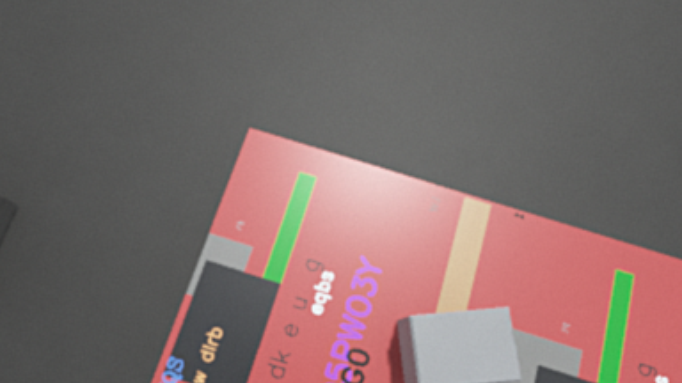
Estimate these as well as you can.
> Are the camera and the spot at pixel (338, 110) separated by more than 50 centimeters? Return a boolean.
False
> Is the book near (416, 247) less than 30 centimeters from the camera? Return a boolean.
True
> What's the depth of the block near (459, 350) in this frame in centimeters? A rough figure will do.
17 centimeters.
